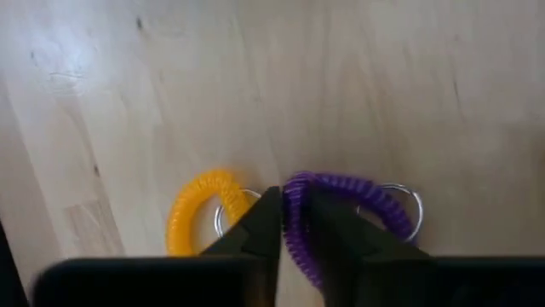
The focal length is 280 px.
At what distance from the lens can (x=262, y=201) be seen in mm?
90

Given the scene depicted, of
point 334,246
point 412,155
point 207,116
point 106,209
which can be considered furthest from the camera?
point 106,209

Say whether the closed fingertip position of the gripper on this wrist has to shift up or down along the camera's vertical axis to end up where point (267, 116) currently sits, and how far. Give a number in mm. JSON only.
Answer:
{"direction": "up", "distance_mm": 32}

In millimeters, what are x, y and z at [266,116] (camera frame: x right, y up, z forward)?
(-2, 14, 109)

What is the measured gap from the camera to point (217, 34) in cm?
11.1

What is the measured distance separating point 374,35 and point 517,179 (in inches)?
2.57

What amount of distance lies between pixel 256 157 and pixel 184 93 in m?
0.042

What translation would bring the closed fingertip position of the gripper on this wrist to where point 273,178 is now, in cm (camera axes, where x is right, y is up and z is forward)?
(-1.0, 0.8, 0.2)

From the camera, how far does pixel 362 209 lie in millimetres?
98

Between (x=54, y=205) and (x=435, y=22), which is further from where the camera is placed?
(x=54, y=205)

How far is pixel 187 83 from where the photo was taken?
0.386 ft

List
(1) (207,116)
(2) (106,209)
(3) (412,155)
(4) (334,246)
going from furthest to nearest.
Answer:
(2) (106,209), (1) (207,116), (3) (412,155), (4) (334,246)

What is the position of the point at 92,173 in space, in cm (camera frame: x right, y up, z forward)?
(-9.2, -1.1, 14.0)

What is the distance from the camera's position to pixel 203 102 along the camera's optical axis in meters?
0.116

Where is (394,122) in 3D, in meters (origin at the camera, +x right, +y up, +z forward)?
(0.043, 0.010, 0.096)

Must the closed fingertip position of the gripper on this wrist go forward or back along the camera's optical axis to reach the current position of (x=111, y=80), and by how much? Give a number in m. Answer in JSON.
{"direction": "forward", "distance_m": 0.020}

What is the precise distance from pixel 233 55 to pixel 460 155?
0.292 ft

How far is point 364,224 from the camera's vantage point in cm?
7.3

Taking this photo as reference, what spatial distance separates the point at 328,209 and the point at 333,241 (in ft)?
0.039

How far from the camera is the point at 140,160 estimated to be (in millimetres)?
130

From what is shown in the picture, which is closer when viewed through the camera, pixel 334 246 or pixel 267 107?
pixel 334 246

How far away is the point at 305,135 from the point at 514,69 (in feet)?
0.222

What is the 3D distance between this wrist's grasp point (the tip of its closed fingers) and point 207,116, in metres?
0.051

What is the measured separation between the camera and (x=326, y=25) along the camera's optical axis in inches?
3.86

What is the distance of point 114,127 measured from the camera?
13.2 centimetres

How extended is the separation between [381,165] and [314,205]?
2.9 cm

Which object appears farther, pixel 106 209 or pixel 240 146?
pixel 106 209
